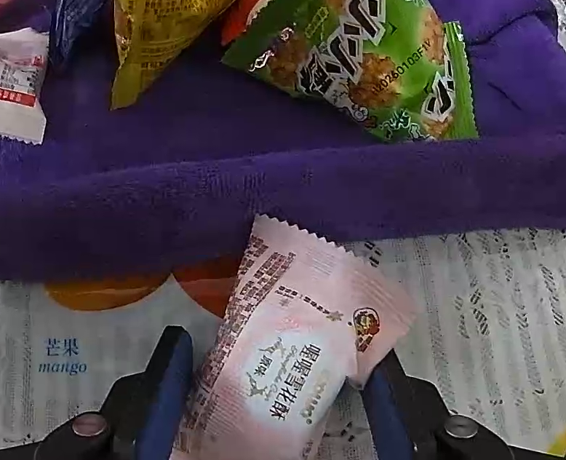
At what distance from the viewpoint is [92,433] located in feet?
0.228

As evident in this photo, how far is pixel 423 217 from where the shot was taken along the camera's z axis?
0.129 m

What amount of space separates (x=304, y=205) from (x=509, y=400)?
85 mm

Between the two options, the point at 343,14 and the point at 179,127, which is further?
the point at 179,127

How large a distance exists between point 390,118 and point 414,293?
0.054m

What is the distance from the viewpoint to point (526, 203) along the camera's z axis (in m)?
0.129

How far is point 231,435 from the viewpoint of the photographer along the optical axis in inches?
3.64

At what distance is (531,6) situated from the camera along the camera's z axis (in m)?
0.140

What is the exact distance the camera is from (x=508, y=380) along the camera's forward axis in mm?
118

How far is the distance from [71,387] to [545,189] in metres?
0.156

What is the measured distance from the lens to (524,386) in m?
0.117

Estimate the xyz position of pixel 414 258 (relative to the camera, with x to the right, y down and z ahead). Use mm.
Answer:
(41, 9, 134)

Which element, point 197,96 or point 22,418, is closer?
point 22,418

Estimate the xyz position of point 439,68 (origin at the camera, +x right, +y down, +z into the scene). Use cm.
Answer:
(5.0, -5.1, 12.9)

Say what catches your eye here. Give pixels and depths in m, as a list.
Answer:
- table (519, 313): 0.128 m
- pale pink snack packet (292, 377): 0.099 m

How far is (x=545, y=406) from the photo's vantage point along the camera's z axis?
0.114m

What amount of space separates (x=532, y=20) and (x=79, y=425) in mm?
194
